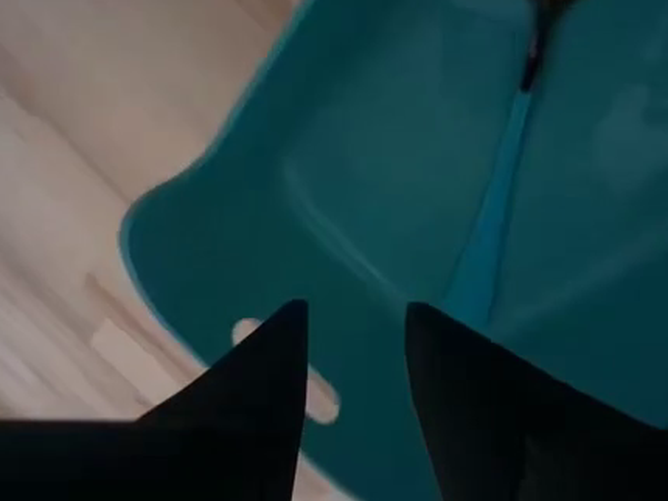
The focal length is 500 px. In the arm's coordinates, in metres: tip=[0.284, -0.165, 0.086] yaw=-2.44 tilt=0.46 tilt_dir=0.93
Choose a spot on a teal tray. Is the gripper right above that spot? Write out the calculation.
Teal tray: at (656, 273)
Spot straight below the gripper: (460, 193)
Error right in the picture ≈ 0.067 m
Error up in the picture ≈ -0.016 m
Picture right, in the arm's axes = (cos(yaw), sin(yaw)) = (cos(-2.44), sin(-2.44)) = (-0.764, -0.645)
Picture up, in the arm's axes = (-sin(yaw), cos(yaw)) = (0.645, -0.764)
Move = error right × picture right + error up × picture up = 0.067 × (-0.764, -0.645) + (-0.016) × (0.645, -0.764) = (-0.062, -0.031) m
New position = tip + move = (0.284, -0.165) + (-0.062, -0.031) = (0.222, -0.196) m
Distance to move = √((-0.062)² + (-0.031)²) = 0.069 m
Lined up (within 0.02 m)? 0.069 ≥ 0.02, so no
